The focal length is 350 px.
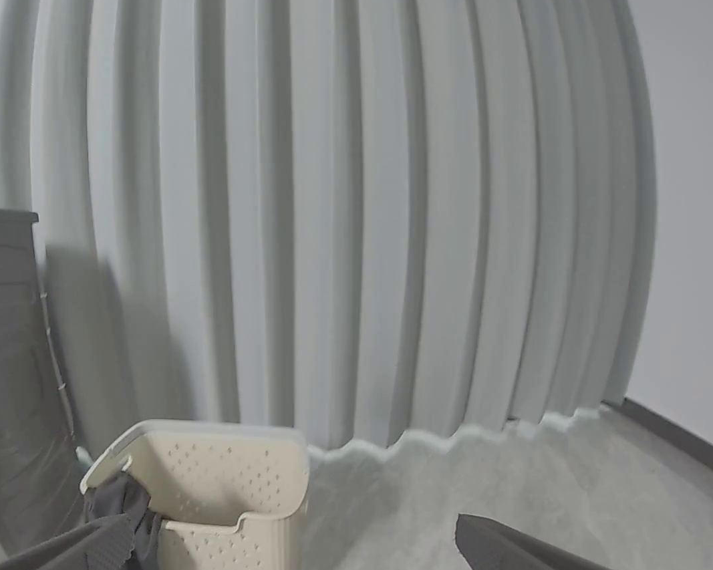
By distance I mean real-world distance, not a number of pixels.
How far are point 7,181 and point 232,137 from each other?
28.18 inches

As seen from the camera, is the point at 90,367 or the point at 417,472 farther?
the point at 417,472

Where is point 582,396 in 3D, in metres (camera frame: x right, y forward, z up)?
(1.038, 1.412, -0.458)

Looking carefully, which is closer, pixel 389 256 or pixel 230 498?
pixel 230 498

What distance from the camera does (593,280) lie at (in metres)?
1.272

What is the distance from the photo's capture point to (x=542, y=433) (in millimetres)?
1316

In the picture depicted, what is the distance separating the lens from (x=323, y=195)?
0.988 m

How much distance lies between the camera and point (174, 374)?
0.998 meters

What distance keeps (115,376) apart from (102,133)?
758 mm

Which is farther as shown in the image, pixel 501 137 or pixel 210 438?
pixel 501 137

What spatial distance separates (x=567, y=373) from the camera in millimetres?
1353

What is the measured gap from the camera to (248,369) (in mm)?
1019

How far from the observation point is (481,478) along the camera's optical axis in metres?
1.026

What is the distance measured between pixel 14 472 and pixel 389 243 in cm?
113.9

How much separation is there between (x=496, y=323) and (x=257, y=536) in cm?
106.4

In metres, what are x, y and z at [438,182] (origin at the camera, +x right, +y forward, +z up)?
(0.258, 1.088, 0.320)

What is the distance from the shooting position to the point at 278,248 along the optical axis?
980 millimetres

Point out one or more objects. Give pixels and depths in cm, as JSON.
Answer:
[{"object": "basket", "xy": [220, 514], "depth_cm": 65.9}]
